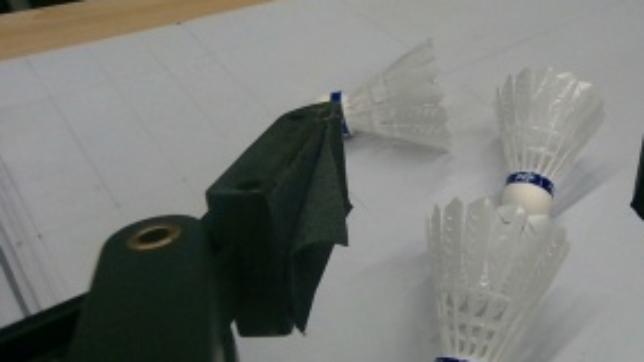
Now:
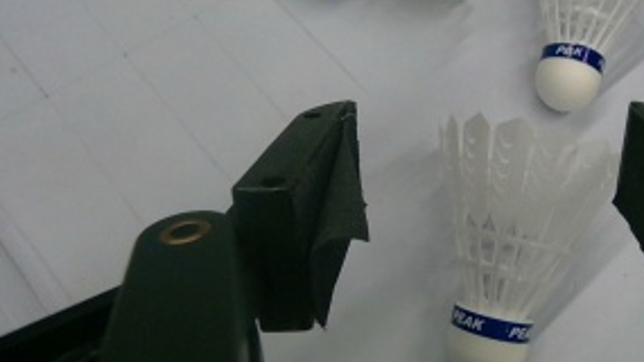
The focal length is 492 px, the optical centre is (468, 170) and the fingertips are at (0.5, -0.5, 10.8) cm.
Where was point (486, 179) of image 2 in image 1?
[461, 245]
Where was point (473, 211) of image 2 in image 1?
[450, 274]
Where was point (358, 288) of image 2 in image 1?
[350, 358]
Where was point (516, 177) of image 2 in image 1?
[482, 241]
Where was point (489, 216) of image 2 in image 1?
[463, 275]
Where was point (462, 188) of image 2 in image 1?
[442, 258]
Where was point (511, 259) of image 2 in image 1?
[481, 310]
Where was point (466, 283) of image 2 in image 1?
[444, 338]
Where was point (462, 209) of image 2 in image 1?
[441, 275]
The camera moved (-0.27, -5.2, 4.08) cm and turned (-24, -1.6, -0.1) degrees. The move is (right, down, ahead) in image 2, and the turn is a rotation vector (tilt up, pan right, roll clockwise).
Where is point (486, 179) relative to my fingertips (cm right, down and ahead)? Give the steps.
Match in image 1: (461, 245)
Lens distortion: small
Corrected for the turn = (461, 245) rotated by (24, 1.6, 0.1) degrees = (475, 35)
Shift in y = 35 - 179 = -144 px
Pixels from centre = 35 - 170 = -135 px
Depth = (focal length · move down - pixels from centre · move ahead) / shift = (492 · (-5.2) - (-135) · 4.08) / (-144) = (-2558.4 - (-550.8)) / (-144) = -2007.6 / (-144) = 13.9 cm
Right of the camera = (x - centre x) · depth / focal length = (486 - 468) · 13.9 / 492 = 0.5 cm
Down from the camera = (y - centre y) · depth / focal length = (179 - 170) · 13.9 / 492 = 0.3 cm
From the fingertips = (right, down, depth) - fingertips = (0.5, 0.3, 13.9) - (0.5, -0.5, 10.8) = (0.0, 0.8, 3.1) cm
Between the fingers? no
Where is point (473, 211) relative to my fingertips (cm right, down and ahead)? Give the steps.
Match in image 1: (450, 274)
Lens distortion: small
Corrected for the turn = (450, 274) rotated by (24, 1.6, 0.1) degrees = (464, 65)
Shift in y = 65 - 211 = -146 px
Pixels from centre = 65 - 170 = -105 px
Depth = (focal length · move down - pixels from centre · move ahead) / shift = (492 · (-5.2) - (-105) · 4.08) / (-146) = (-2558.4 - (-428.4)) / (-146) = -2130 / (-146) = 14.6 cm
Right of the camera = (x - centre x) · depth / focal length = (473 - 468) · 14.6 / 492 = 0.1 cm
Down from the camera = (y - centre y) · depth / focal length = (211 - 170) · 14.6 / 492 = 1.2 cm
From the fingertips = (right, down, depth) - fingertips = (0.1, 1.2, 14.6) - (0.5, -0.5, 10.8) = (-0.4, 1.7, 3.8) cm
Between the fingers? no
